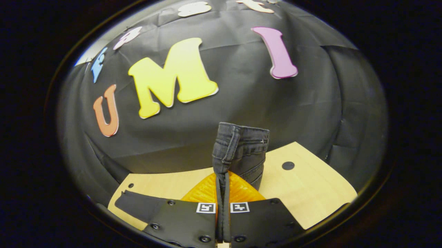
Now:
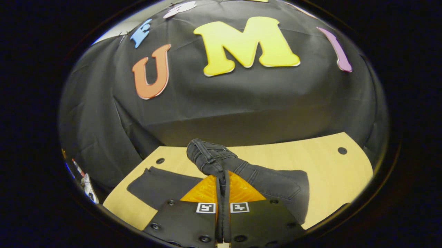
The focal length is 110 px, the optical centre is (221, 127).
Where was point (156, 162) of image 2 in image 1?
[128, 186]
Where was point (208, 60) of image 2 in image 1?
[140, 103]
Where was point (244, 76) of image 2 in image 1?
[169, 115]
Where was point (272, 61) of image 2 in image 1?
[189, 95]
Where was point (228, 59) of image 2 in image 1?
[153, 101]
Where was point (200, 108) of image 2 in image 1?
[144, 145]
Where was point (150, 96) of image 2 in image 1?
[110, 135]
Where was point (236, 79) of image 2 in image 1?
[163, 118]
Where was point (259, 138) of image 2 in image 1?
[198, 164]
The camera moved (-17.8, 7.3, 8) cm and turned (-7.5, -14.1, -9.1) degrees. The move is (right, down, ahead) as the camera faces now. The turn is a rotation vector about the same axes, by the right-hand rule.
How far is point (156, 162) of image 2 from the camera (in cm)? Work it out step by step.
In image 1: (128, 186)
Lens distortion: too large to triangulate
Estimated depth ≈ 50.5 cm
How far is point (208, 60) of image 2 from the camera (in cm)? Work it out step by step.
In image 1: (140, 103)
Lens distortion: too large to triangulate
Estimated depth ≈ 35.0 cm
